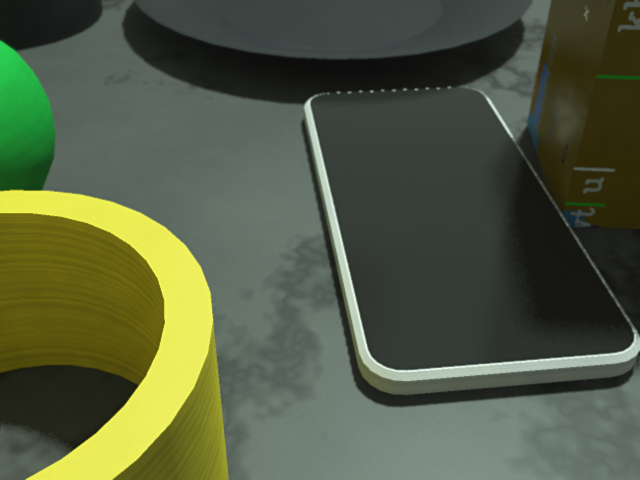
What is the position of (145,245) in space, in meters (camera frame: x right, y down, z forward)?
(-0.036, 0.001, 0.161)

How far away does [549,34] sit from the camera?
0.895ft

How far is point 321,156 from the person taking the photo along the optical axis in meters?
0.267

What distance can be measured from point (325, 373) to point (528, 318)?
5.5 cm

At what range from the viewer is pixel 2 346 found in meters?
0.192

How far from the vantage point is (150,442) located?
12.1 cm

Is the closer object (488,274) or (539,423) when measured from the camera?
(539,423)

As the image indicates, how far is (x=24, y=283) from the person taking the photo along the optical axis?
0.182 m

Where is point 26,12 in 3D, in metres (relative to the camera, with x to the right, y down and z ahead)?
(-0.131, -0.102, 0.346)

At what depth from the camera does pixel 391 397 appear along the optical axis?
7.54 inches

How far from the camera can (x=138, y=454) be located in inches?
4.70

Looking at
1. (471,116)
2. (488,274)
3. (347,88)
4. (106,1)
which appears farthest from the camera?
(106,1)

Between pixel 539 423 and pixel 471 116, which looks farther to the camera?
pixel 471 116

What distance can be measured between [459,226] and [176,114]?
131 mm

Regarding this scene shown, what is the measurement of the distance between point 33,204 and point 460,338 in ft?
0.354

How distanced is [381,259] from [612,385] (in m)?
0.070

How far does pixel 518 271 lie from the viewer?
21.8 cm
